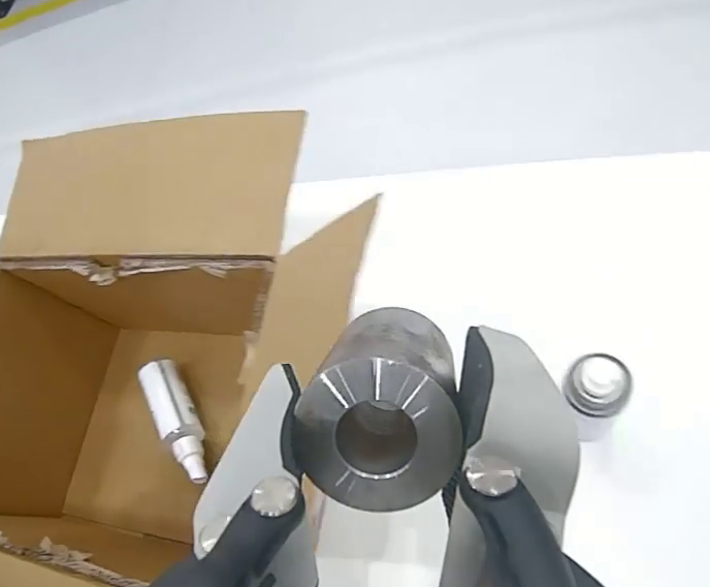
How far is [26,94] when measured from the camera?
7.120 feet

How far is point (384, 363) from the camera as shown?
0.10 m

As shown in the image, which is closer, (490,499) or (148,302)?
(490,499)

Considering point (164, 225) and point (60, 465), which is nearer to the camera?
point (164, 225)

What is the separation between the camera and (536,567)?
6.6 cm

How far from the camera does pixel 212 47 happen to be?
188.8 cm

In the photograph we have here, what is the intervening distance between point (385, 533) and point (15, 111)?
2.40 metres

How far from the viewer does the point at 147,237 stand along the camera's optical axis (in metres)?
0.41

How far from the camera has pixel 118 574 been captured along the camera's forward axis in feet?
1.10

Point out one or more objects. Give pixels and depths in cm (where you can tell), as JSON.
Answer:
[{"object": "spray can", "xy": [596, 389], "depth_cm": 29.9}, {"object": "dark metal cylinder", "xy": [390, 332]}]

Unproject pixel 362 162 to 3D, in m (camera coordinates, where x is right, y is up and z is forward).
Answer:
(0.023, 0.352, 1.412)

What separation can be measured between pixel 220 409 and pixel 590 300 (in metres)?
0.37

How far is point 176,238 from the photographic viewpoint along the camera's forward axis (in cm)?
39.8

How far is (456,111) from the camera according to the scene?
137.2 cm

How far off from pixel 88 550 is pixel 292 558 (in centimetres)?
39.6

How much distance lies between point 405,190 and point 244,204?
0.719 ft

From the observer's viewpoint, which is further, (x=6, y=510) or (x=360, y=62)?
(x=360, y=62)

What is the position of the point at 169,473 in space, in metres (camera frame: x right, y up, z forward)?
(-0.180, -0.178, 0.493)
